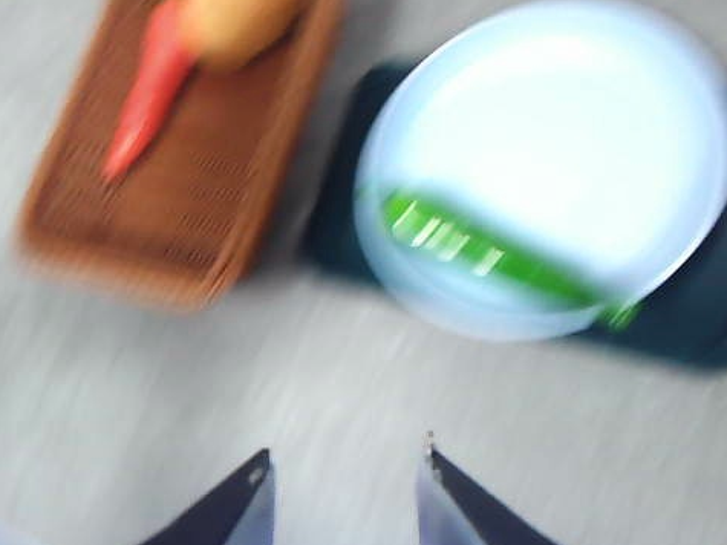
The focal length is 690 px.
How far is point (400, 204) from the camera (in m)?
0.398
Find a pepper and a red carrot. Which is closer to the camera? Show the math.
Pepper: at (496, 253), depth ≈ 37.9 cm
Red carrot: at (147, 94), depth ≈ 49.5 cm
Depths: 37.9 < 49.5
Closer to the camera: pepper
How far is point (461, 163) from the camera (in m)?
0.422
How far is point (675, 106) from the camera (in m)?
0.375
